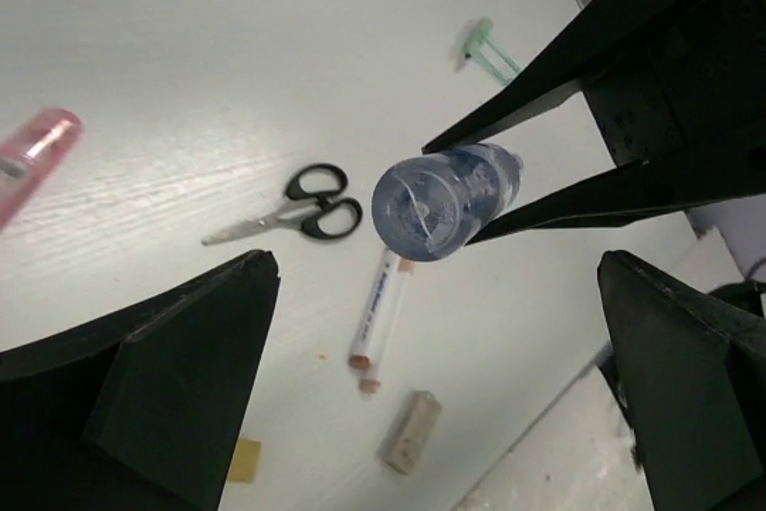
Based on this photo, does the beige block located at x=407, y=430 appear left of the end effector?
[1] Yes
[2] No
1
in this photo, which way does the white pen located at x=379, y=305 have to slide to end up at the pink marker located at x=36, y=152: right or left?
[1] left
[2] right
1
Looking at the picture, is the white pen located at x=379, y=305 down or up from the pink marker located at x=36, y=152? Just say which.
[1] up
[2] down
2
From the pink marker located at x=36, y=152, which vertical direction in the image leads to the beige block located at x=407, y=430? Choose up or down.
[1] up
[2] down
2
